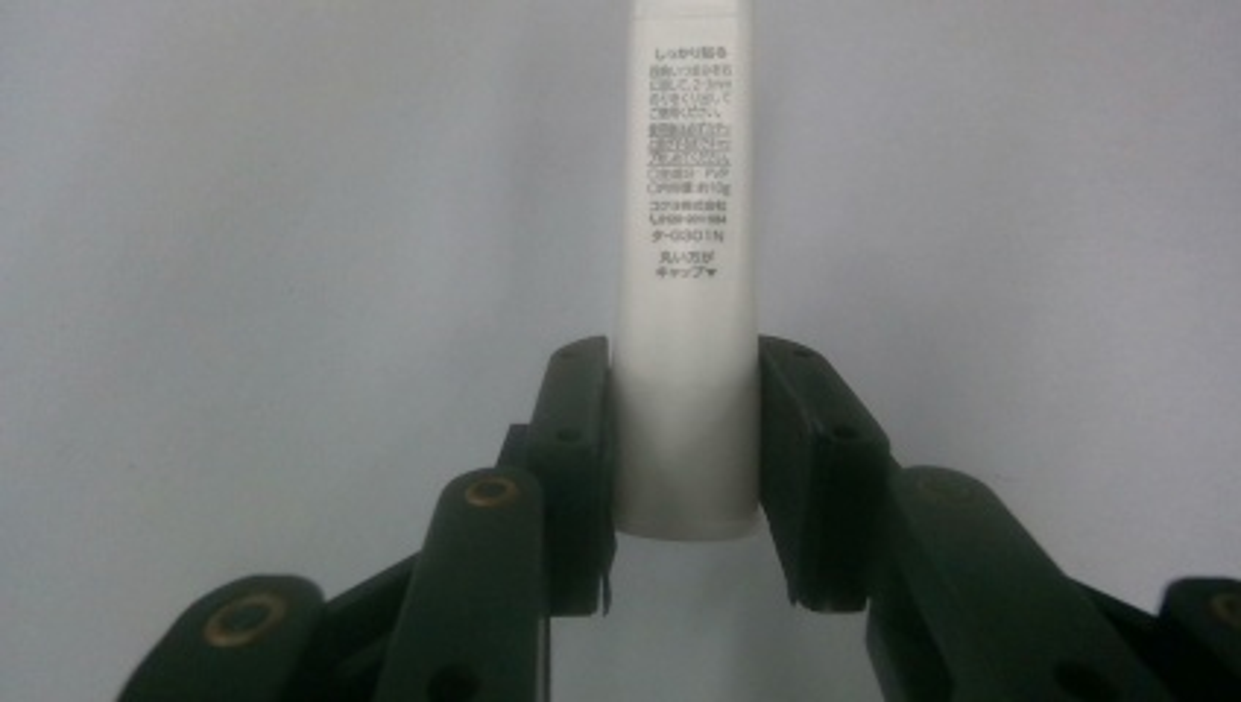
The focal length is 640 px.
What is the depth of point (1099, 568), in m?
0.136
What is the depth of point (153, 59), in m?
0.149
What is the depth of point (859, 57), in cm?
15.2
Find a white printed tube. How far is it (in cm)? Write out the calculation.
Location: (686, 334)
Opposite edges: (624, 270), (750, 270)
Apparent span = 750 − 624 = 126 px
Physical span ≈ 1.8 cm
Depth = focal length × physical span / apparent span = 640 × 1.8 / 126 = 9.1 cm
